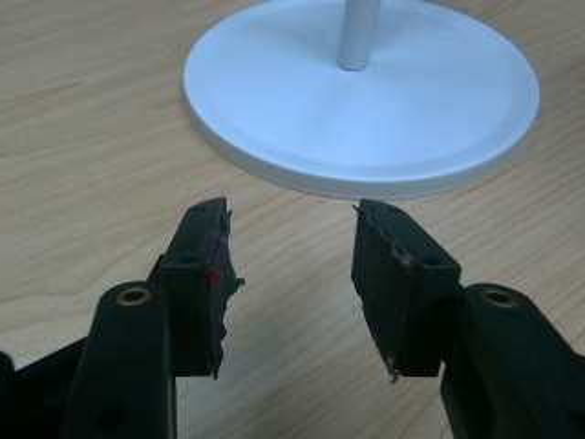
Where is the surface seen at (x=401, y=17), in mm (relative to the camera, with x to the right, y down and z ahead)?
(77, -144, 290)

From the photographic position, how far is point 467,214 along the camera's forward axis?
0.190 meters

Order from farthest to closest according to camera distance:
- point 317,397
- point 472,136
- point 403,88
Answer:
point 403,88
point 472,136
point 317,397

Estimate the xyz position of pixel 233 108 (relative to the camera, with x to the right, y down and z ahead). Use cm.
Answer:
(-3.3, -6.1, 21.8)

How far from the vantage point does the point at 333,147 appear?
202 millimetres

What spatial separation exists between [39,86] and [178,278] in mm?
250

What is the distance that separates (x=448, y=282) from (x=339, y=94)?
0.175 metres

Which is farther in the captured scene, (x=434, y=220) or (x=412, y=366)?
(x=434, y=220)

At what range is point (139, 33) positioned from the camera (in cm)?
29.5

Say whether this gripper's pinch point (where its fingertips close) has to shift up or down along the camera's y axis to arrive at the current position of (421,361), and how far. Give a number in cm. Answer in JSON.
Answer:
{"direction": "down", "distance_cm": 2.1}

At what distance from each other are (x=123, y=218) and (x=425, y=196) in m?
0.145

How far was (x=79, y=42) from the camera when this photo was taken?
286 mm

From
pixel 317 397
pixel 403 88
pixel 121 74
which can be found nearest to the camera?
pixel 317 397

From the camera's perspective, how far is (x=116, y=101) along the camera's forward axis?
240 millimetres

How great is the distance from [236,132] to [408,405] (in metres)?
0.144

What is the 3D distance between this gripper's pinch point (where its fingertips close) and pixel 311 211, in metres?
0.076

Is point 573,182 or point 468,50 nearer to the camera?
point 573,182

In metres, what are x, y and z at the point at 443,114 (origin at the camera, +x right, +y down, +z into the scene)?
(0.080, -0.057, 0.221)

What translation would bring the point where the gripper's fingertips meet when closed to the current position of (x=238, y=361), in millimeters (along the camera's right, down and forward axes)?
(-19, 44, 29)

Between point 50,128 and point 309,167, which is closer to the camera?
point 309,167

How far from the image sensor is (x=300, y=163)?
0.630 ft

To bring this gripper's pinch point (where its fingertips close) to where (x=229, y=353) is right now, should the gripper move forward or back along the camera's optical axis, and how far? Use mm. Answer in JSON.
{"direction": "forward", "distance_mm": 31}

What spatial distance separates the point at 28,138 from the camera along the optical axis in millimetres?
217

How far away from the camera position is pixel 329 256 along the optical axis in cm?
17.3

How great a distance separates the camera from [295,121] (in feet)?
0.700

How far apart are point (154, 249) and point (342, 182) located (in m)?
0.091

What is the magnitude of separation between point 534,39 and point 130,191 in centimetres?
29.4
